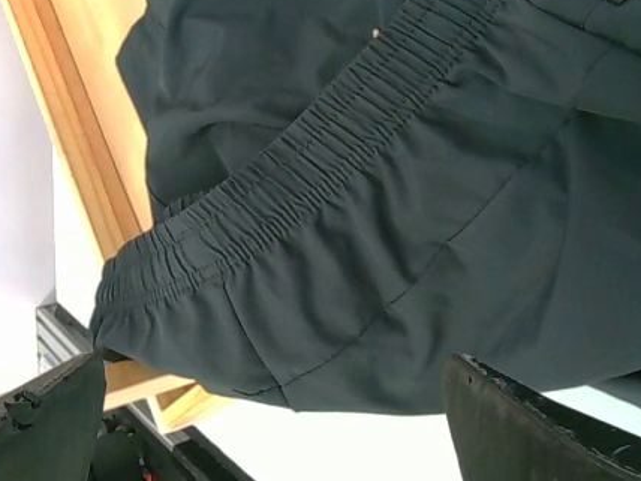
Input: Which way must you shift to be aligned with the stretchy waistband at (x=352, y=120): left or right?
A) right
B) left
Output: A
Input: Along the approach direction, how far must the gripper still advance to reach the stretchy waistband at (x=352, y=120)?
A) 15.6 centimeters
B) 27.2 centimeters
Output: A
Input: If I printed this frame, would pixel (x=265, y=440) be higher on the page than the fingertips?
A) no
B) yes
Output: A
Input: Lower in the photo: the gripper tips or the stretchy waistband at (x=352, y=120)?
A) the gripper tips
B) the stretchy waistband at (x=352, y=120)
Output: A
